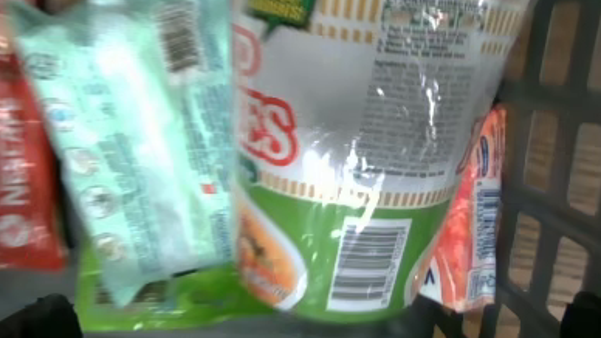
Prompt: Would a 6 cm advance of the TCP along its approach vector fall short of the green packet near (200, 298)?
Response: yes

Prompt: The green packet near (200, 298) on the left side of the tool?
Response: yes

